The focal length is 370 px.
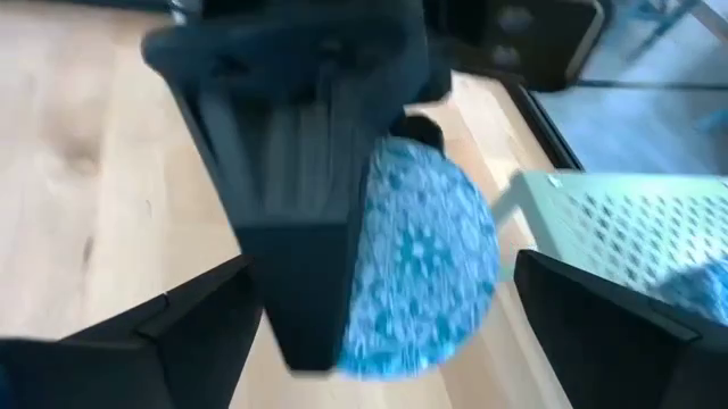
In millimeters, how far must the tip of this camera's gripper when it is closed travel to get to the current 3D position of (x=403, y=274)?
20

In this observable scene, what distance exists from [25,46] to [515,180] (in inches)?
17.39

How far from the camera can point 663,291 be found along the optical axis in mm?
180

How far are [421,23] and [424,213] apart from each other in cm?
4.3

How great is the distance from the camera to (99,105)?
32.7 cm

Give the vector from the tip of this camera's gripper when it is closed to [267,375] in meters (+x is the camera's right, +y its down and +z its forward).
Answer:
(-0.075, 0.099, 0.140)

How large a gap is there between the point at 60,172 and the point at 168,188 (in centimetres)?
7.9

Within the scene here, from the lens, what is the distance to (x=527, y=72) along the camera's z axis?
0.133 meters

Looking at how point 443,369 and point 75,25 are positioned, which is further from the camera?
point 75,25

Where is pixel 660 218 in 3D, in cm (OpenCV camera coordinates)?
(19.4, 1.1, 23.7)

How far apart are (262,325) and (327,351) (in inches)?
7.82

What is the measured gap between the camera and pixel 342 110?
8.2 centimetres

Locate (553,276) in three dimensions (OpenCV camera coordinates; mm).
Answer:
(46, 18, 89)

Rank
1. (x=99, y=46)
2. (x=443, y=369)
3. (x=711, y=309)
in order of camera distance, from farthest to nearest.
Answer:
1. (x=99, y=46)
2. (x=443, y=369)
3. (x=711, y=309)

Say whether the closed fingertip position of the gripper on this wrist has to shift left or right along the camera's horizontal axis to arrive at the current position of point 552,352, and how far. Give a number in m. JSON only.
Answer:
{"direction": "right", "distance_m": 0.036}

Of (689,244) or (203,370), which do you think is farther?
(689,244)

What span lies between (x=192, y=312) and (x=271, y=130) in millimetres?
42

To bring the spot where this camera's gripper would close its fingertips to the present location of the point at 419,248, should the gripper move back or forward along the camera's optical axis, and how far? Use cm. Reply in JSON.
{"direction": "back", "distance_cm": 1.9}

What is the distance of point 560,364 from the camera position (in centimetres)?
8.7

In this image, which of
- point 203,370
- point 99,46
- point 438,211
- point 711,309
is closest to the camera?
point 203,370

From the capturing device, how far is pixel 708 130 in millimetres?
2365

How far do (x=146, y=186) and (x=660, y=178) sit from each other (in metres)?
0.392

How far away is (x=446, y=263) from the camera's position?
0.090 meters

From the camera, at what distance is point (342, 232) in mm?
81

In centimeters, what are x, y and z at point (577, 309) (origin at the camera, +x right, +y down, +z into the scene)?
(4.7, 2.4, 8.1)

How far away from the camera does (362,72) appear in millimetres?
80

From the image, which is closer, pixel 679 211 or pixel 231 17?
pixel 231 17
